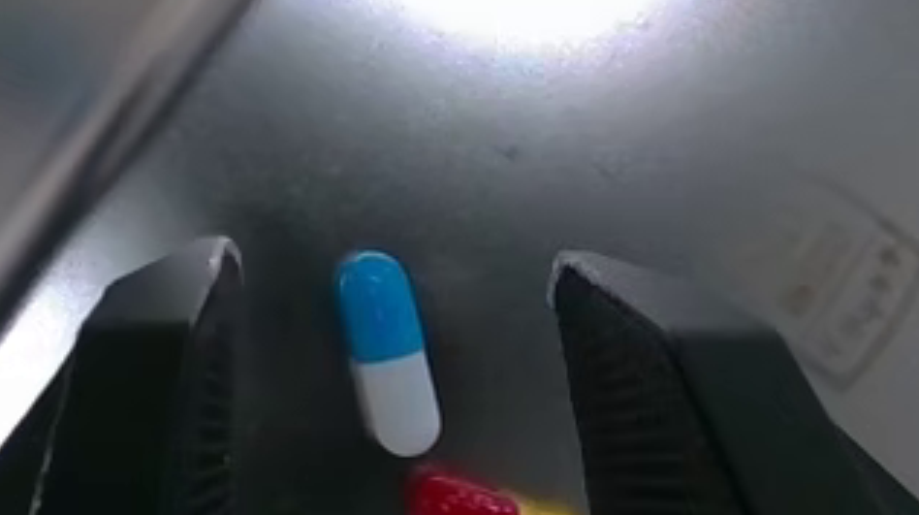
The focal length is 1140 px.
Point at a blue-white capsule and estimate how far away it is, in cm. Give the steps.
Position in the image: (379, 309)
Opposite edges: (365, 251), (409, 456)
Apparent span = √((409 − 365)² + (456 − 251)²) = 210 px
True span ≈ 2.3 cm
Depth = focal length × true span / apparent span = 1140 × 2.3 / 210 = 12.5 cm
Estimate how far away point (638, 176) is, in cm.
12.9
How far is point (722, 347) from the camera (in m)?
0.074
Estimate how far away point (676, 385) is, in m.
0.072
